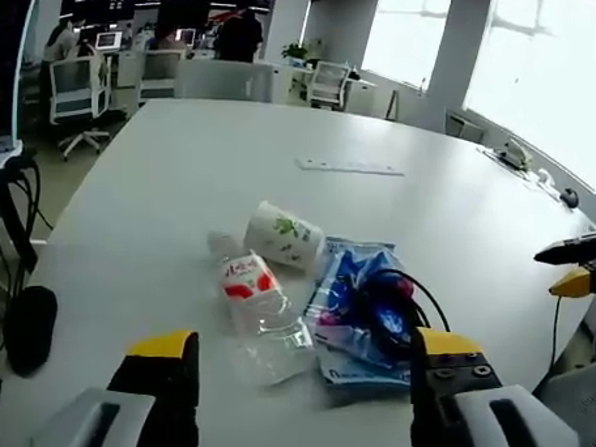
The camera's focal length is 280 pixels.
### What's the distance to the bottle at column 258, row 299 from the camera position?
It's roughly 9.0 inches from the lens.

### Distance of the spot at column 262, row 72 from camera < 30 inches?
no

### Next, the distance between the bottle at column 258, row 299 and the spot at column 183, row 26.
132.0 inches or so.

### What's the distance to the spot at column 464, row 171 from the camera position?
Roughly 34.0 inches from the viewpoint.

### What's the camera's distance to the spot at column 101, row 203?
Roughly 14.0 inches.

### I'm trying to figure out how much farther back the spot at column 183, row 26 is than the spot at column 264, row 430. Any idea?
Just about 85.1 inches.

### Is the spot at column 343, row 24 less than 80 inches from the camera?
no

